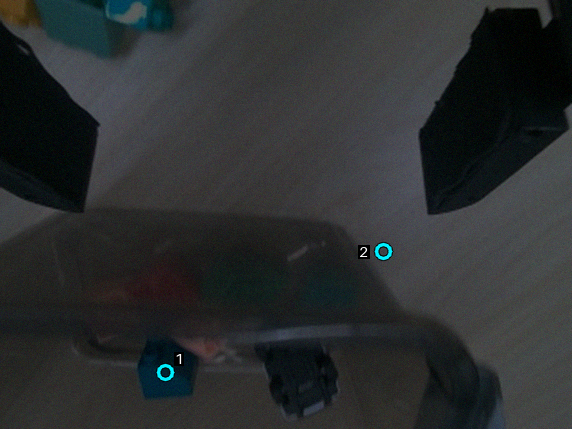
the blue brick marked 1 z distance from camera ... 24.8 centimetres
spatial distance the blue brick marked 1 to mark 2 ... 16.3 centimetres
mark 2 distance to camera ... 26.2 centimetres
